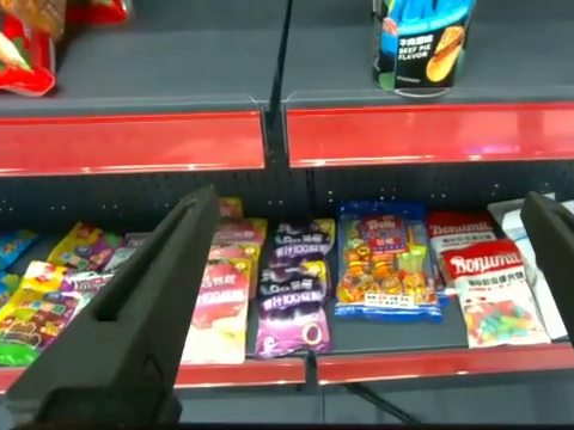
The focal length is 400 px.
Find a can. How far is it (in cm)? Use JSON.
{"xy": [420, 25], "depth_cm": 25.0}
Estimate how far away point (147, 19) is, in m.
0.404
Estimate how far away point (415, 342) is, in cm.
59.0
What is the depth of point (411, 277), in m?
0.637
